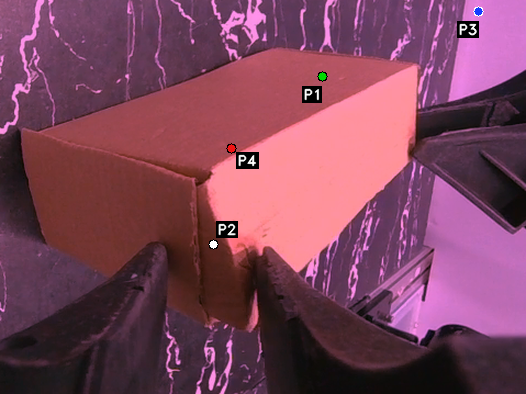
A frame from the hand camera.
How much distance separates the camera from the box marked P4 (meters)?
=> 0.146
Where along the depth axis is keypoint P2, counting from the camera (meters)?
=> 0.139
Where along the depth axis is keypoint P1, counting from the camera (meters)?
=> 0.226
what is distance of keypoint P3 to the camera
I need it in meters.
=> 0.698
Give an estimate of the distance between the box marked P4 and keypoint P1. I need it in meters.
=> 0.097
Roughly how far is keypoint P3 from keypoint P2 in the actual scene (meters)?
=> 0.699
